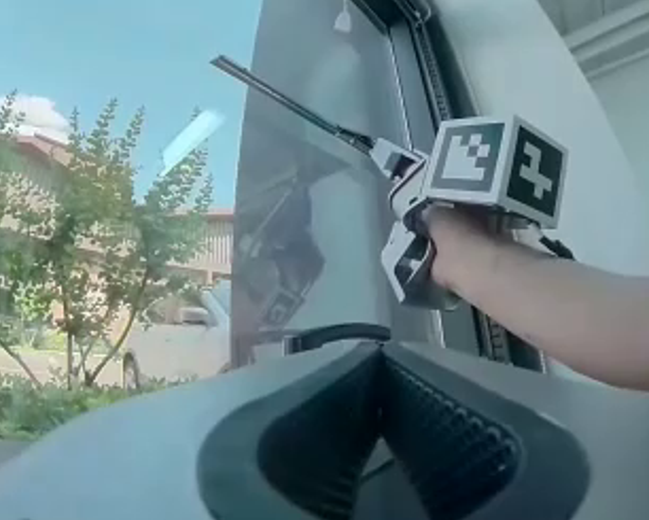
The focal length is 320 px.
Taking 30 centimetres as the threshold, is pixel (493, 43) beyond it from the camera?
Yes.
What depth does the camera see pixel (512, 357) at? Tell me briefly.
44.3 centimetres, roughly.
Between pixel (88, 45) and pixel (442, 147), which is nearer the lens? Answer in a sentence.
The nearer one is pixel (442, 147).
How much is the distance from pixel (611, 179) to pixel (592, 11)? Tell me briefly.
Looks like 214.3 centimetres.
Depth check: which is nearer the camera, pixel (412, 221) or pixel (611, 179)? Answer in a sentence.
It's pixel (412, 221).
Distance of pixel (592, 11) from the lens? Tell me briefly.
123.4 centimetres or so.
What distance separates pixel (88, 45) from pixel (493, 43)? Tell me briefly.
Roughly 72.4 centimetres in a straight line.
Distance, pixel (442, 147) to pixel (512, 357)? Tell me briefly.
Close to 38.3 centimetres.
